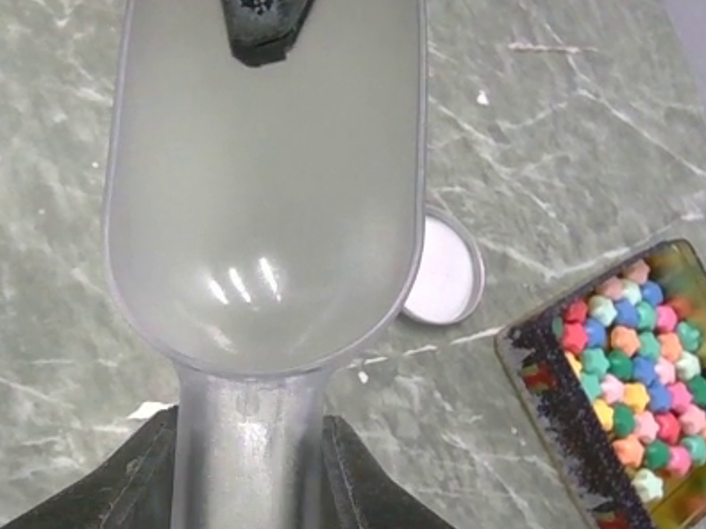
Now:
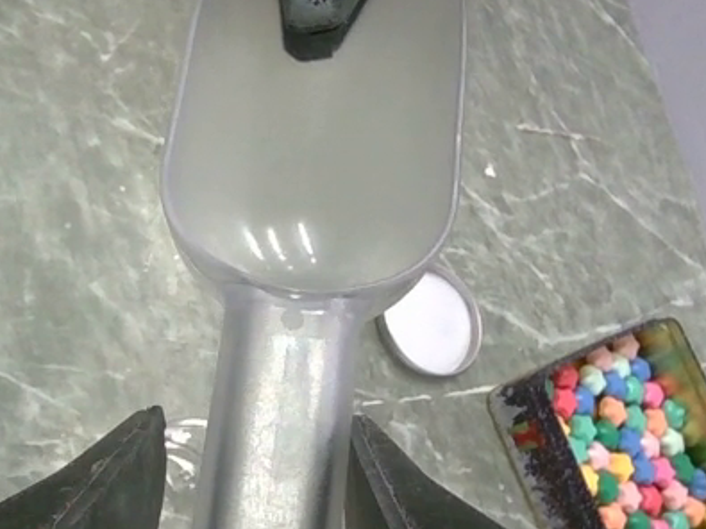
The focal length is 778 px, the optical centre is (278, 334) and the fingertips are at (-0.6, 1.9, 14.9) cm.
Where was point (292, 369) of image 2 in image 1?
[252, 450]
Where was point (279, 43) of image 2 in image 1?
[226, 49]
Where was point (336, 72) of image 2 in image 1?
[290, 80]
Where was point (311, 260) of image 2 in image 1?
[277, 302]
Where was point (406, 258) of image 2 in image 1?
[364, 319]
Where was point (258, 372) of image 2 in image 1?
[219, 455]
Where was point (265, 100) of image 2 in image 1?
[212, 121]
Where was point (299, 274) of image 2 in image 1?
[251, 354]
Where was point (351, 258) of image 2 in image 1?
[309, 320]
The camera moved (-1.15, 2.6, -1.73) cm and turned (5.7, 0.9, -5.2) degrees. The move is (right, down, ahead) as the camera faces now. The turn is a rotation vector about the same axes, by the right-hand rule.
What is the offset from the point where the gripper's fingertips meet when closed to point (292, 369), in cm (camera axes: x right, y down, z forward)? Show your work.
In image 1: (252, 450)
Lens distortion: small
Without the rotation = (252, 450) rotated by (-5.7, -0.9, 5.2) degrees = (225, 527)
Disparity in y = 527 - 369 = 158 px
Pixels from centre = 527 - 334 = 193 px
Depth = (focal length * move down - pixels from centre * move ahead) / disparity = (778 * 2.6 - 193 * (-1.73)) / 158 = (2022.8 - (-333.89)) / 158 = 2356.69 / 158 = 14.9 cm
Right of the camera = (x - centre x) * depth / focal length = (292 - 278) * 14.9 / 778 = 0.3 cm
Down from the camera = (y - centre y) * depth / focal length = (369 - 334) * 14.9 / 778 = 0.7 cm
From the fingertips = (right, down, depth) - fingertips = (0.3, 0.7, 14.9) - (-0.6, 1.9, 14.9) = (0.9, -1.2, 0.0) cm
If I closed now, would that point be between the fingertips? maybe
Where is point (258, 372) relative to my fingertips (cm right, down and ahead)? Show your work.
In image 1: (219, 455)
Lens distortion: small
Without the rotation = (219, 455) rotated by (-5.7, -0.9, 5.2) degrees = (191, 529)
Disparity in y = 529 - 372 = 157 px
Pixels from centre = 529 - 334 = 195 px
Depth = (focal length * move down - pixels from centre * move ahead) / disparity = (778 * 2.6 - 195 * (-1.73)) / 157 = (2022.8 - (-337.35)) / 157 = 2360.15 / 157 = 15.0 cm
Right of the camera = (x - centre x) * depth / focal length = (258 - 278) * 15.0 / 778 = -0.4 cm
Down from the camera = (y - centre y) * depth / focal length = (372 - 334) * 15.0 / 778 = 0.7 cm
From the fingertips = (right, down, depth) - fingertips = (-0.4, 0.7, 15.0) - (-0.6, 1.9, 14.9) = (0.2, -1.2, 0.1) cm
If I closed now, would that point be between the fingertips? maybe
